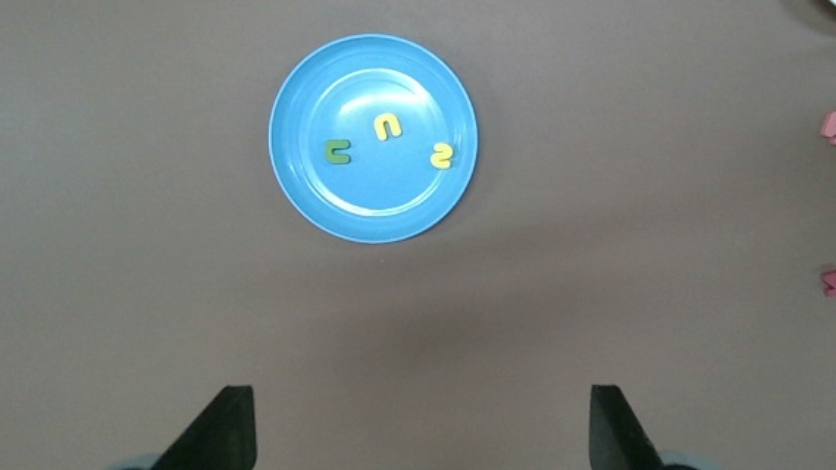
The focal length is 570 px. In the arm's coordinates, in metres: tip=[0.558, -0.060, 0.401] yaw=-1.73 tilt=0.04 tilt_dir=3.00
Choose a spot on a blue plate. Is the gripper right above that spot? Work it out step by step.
Blue plate: at (372, 121)
Spot straight below the gripper: (449, 194)
Offset right in the picture ≈ -0.073 m
Offset up in the picture ≈ 0.071 m
Picture right, in the arm's axes = (cos(yaw), sin(yaw)) = (cos(-1.73), sin(-1.73)) = (-0.159, -0.987)
Picture up, in the arm's axes = (-sin(yaw), cos(yaw)) = (0.987, -0.159)
Move = offset right × picture right + offset up × picture up = -0.073 × (-0.159, -0.987) + 0.071 × (0.987, -0.159) = (0.082, 0.061) m
New position = tip + move = (0.558, -0.060) + (0.082, 0.061) = (0.640, 0.001) m
Length of the move = √(0.082² + 0.061²) = 0.102 m
Lined up (within 0.02 m)? 0.102 ≥ 0.02, so no
